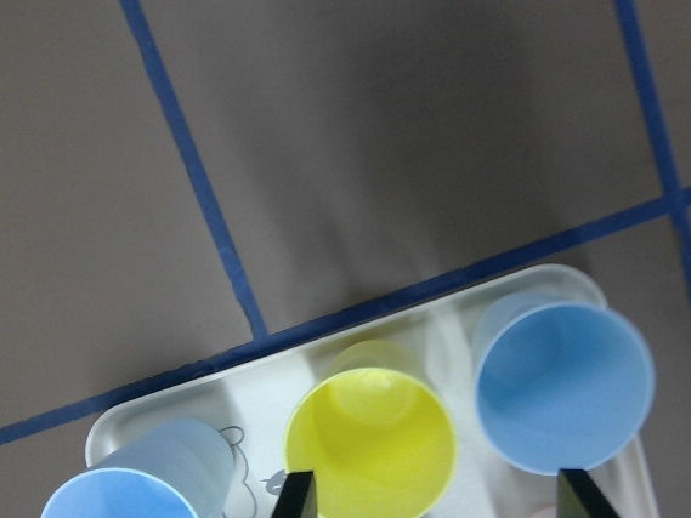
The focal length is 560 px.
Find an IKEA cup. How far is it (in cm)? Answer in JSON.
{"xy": [565, 381], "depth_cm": 29.9}
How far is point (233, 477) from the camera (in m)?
0.329
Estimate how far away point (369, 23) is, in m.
0.293
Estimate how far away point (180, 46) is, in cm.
29.5
